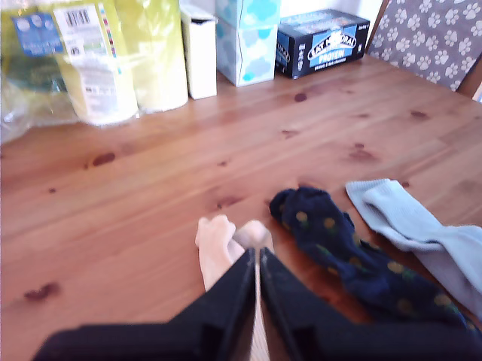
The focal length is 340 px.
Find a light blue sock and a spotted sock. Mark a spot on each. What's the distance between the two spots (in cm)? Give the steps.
Light blue sock: at (414, 226), depth ≈ 43.0 cm
Spotted sock: at (339, 249), depth ≈ 37.3 cm
Gap across the image ≈ 11.1 cm
Depth gap = 43.0 - 37.3 = 5.7 cm
Straight-line distance = √(gap across the image² + depth gap²) = √(11.1² + 5.7²) = 12.5 cm
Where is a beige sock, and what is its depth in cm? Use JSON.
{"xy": [219, 241], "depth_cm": 36.6}
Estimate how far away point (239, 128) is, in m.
0.622
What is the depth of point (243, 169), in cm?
53.3
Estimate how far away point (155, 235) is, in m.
0.431
